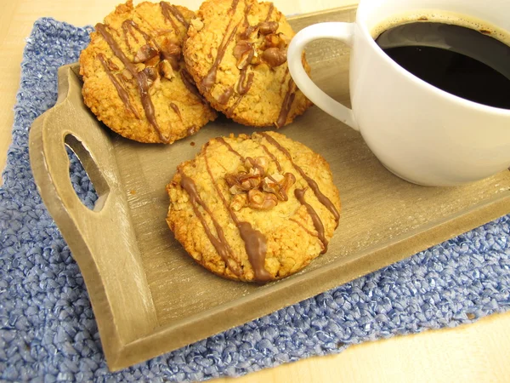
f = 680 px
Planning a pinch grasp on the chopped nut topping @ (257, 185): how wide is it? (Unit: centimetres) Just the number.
2.9
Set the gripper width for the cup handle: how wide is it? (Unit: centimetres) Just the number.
3.0
